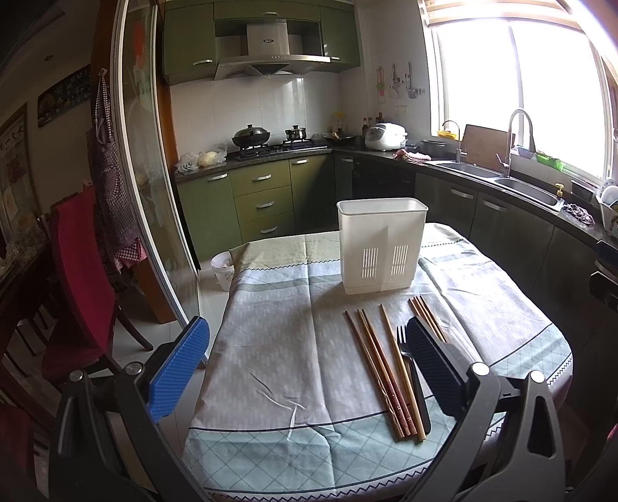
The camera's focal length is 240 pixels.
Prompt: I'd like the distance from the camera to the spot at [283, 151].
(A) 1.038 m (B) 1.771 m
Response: (B)

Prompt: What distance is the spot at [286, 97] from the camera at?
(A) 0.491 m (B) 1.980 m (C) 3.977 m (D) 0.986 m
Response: (B)

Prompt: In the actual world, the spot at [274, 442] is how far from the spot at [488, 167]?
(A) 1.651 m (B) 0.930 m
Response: (A)

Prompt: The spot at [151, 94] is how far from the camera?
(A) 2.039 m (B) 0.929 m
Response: (B)

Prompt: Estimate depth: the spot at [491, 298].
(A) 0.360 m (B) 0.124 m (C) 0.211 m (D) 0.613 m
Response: (A)

